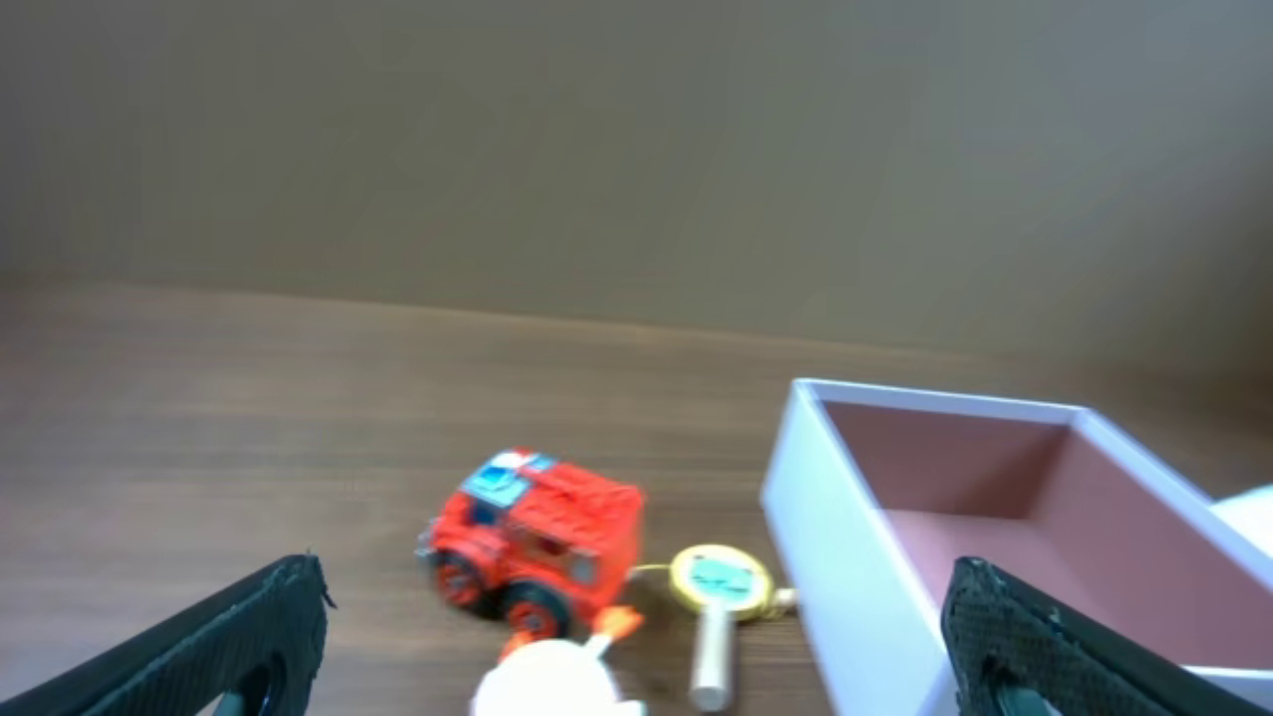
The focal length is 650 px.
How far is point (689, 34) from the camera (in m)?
0.52
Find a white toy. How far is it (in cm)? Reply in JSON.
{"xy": [549, 679], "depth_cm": 23.4}
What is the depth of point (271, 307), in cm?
56.2
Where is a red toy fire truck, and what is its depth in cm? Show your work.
Position in the image: (528, 549)
Opposite edges: (445, 505), (625, 579)
Span in the image = √((625 - 445)² + (579 - 505)²) = 195 px
Physical span ≈ 9.5 cm
Distance from the camera = focal length · physical span / span in the image = 650 · 9.5 / 195 = 31.7 cm
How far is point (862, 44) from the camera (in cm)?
53.2
